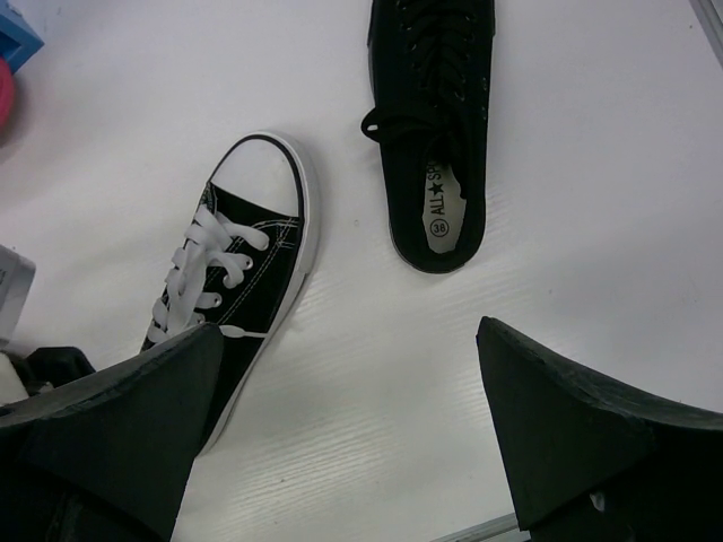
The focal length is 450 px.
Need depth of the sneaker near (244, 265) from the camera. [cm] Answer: 29.3 cm.
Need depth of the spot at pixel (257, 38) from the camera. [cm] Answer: 35.2 cm.
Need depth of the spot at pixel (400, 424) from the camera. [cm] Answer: 32.6 cm.
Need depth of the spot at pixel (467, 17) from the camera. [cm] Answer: 28.7 cm.
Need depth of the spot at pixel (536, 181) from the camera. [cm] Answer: 32.5 cm.
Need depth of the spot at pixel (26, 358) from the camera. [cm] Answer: 21.7 cm.
